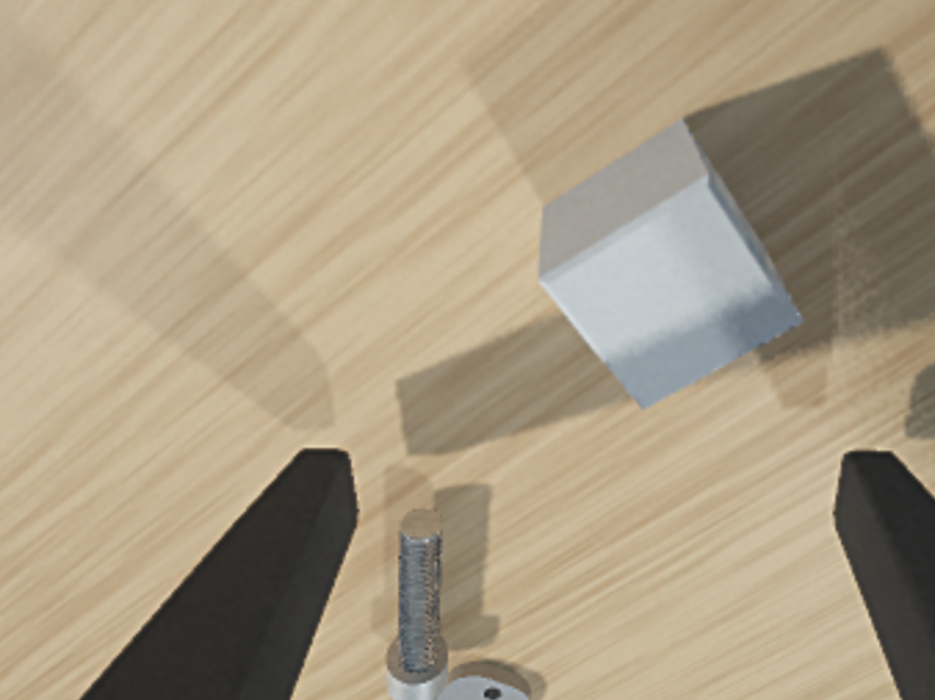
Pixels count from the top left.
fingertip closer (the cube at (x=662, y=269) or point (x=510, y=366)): point (x=510, y=366)
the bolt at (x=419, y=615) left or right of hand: left
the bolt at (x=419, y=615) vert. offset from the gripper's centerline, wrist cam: 3.4cm down
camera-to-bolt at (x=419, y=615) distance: 14.5cm
